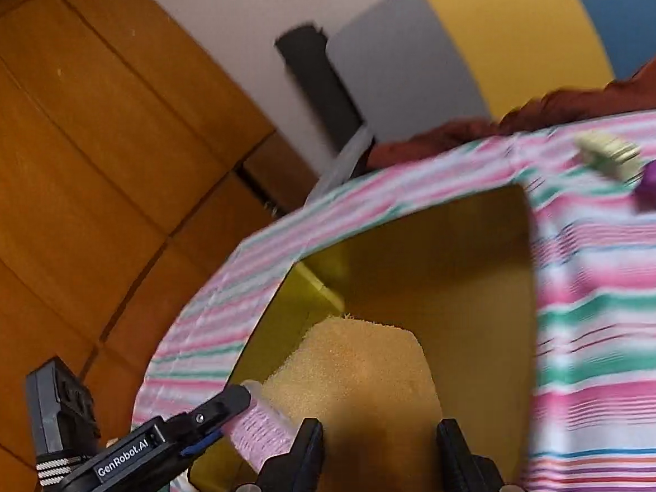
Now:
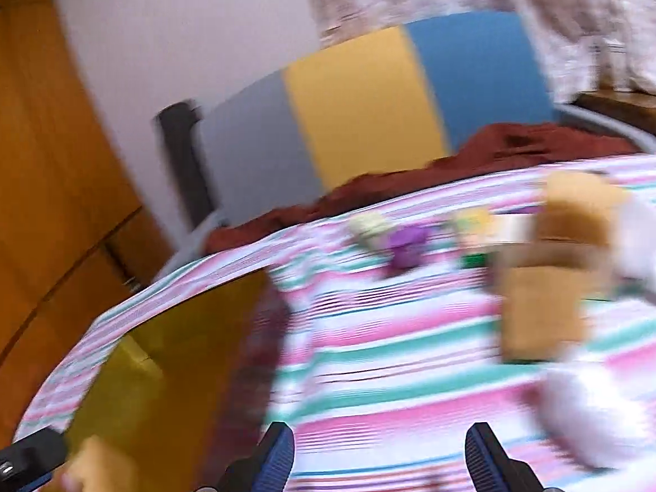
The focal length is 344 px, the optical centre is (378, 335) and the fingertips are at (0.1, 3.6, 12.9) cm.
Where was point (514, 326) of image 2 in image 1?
out of view
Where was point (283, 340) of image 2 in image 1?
[537, 274]
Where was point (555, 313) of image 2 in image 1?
out of view
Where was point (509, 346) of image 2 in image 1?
out of view
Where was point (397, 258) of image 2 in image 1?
out of view
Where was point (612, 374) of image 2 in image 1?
out of view
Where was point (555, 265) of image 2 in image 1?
out of view
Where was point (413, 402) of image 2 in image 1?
out of view
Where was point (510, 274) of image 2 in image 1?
out of view
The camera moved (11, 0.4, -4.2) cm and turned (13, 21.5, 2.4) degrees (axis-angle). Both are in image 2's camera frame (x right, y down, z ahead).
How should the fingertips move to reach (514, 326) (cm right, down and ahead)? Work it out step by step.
Same point in image 1: out of view, so can't triangulate
Depth ≈ 20.4 cm
Right of the camera ≈ 8.6 cm
Down from the camera ≈ -0.6 cm
From the fingertips = (right, down, depth) − fingertips = (8.6, -0.6, 20.4) − (0.1, 3.6, 12.9) = (8.5, -4.2, 7.5) cm
Between the fingers? no
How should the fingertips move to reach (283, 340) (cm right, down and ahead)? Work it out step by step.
Same point in image 1: (537, 274)
Lens distortion: too large to triangulate
Depth ≈ 29.1 cm
Right of the camera ≈ -8.2 cm
Down from the camera ≈ 0.4 cm
From the fingertips = (right, down, depth) − fingertips = (-8.2, 0.4, 29.1) − (0.1, 3.6, 12.9) = (-8.3, -3.2, 16.2) cm
Between the fingers? no
